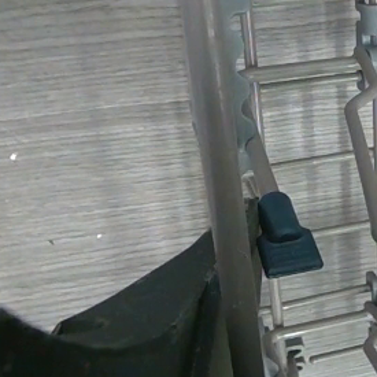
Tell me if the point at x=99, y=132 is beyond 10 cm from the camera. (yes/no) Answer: Yes.
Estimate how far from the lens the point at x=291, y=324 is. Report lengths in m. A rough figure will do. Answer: Close to 0.28 m.
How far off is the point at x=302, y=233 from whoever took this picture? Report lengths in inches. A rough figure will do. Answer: It's 5 in away.
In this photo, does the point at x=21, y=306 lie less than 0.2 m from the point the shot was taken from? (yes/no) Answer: No.
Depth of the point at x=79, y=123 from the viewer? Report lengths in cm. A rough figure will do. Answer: The camera is 24 cm from the point at x=79, y=123.
